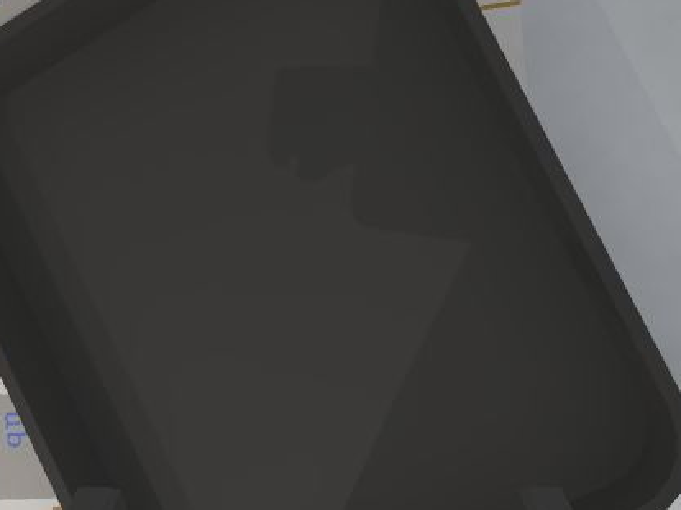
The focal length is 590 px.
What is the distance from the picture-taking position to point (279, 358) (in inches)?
7.97

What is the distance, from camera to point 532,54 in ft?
0.66

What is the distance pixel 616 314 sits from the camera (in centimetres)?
16.9

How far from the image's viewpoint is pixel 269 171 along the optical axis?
207 millimetres

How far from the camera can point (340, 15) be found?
0.680ft

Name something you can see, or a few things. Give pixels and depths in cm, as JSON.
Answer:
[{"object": "tray", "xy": [289, 286], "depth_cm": 20.4}]

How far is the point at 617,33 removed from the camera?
19.8cm

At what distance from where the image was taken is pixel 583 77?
0.651 feet

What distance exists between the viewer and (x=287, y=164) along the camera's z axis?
0.677 feet
